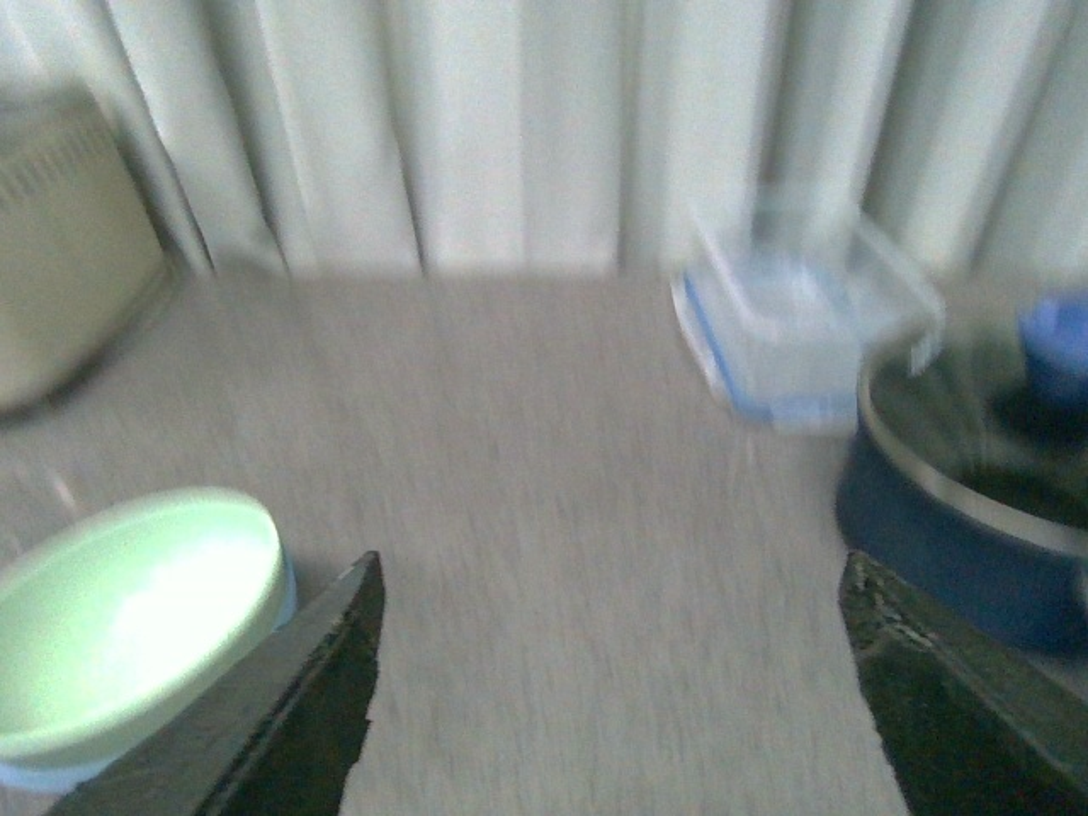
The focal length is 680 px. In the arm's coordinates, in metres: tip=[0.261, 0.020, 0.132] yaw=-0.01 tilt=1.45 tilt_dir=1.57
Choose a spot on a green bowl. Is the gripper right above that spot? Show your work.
Green bowl: at (136, 611)
Spot straight below the gripper: below the picture
Gap right in the picture ≈ -0.223 m
Gap up in the picture ≈ 0.140 m
Picture right, in the arm's axes = (cos(yaw), sin(yaw)) = (cos(-0.01), sin(-0.01)) = (1.000, -0.010)
Picture up, in the arm's axes = (-sin(yaw), cos(yaw)) = (0.010, 1.000)
Move = gap right × picture right + gap up × picture up = -0.223 × (1.000, -0.010) + 0.140 × (0.010, 1.000) = (-0.222, 0.142) m
Target = tip + move = (0.261, 0.020) + (-0.222, 0.142) = (0.039, 0.162) m
Length of the move = √((-0.222)² + 0.142²) = 0.264 m
Lined up (within 0.02 m)? 0.264 ≥ 0.02, so no
